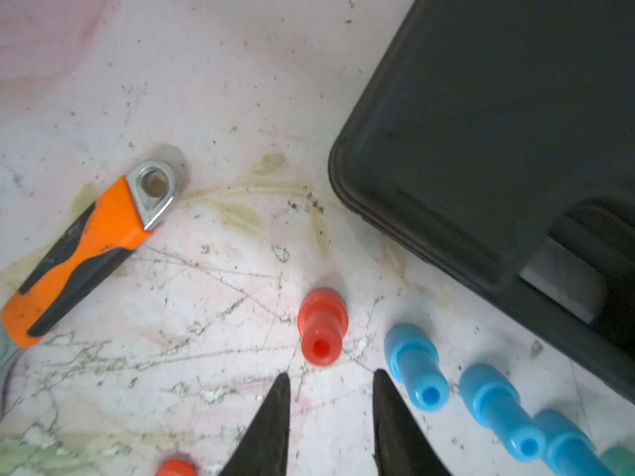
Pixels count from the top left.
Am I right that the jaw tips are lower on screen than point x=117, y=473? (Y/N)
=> N
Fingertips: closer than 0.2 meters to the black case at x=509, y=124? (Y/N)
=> Y
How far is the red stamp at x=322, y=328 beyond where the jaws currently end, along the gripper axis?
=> 23 millimeters
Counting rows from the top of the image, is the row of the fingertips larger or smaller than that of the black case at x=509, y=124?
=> larger
